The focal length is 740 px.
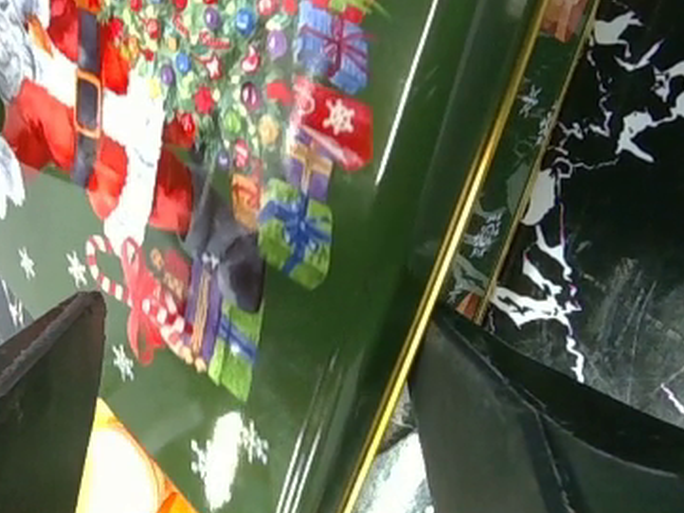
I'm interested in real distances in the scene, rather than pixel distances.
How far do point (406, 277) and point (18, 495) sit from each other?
0.065 m

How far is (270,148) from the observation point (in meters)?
0.128

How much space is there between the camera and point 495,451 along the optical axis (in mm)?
97

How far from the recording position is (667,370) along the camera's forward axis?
165mm

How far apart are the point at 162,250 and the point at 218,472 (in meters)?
0.049

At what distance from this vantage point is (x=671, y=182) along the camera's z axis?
0.152 meters

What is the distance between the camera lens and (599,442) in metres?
0.079

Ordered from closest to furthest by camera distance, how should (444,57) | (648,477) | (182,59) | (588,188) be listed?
(648,477) < (444,57) < (182,59) < (588,188)

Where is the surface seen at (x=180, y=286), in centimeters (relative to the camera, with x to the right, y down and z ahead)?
(-3.4, 0.6, 15.4)

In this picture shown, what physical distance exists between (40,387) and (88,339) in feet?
0.095

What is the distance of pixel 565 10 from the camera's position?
0.375ft

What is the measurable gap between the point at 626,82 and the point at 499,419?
8.7 centimetres

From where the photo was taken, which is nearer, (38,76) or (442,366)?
(442,366)

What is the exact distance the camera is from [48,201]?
0.186 meters

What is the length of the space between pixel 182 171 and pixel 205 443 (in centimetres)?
6.0

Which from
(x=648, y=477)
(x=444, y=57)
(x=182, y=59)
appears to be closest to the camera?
(x=648, y=477)

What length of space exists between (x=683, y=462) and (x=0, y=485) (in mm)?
75

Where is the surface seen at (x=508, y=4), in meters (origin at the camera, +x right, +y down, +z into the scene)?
(0.023, -0.035, 0.103)

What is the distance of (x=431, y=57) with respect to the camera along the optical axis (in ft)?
0.344

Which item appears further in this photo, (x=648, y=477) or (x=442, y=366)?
(x=442, y=366)

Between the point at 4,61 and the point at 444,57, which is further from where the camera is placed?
the point at 4,61

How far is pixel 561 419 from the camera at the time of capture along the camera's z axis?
0.088 meters

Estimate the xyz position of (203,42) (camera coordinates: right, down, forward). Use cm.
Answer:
(-2.6, -4.0, 13.3)
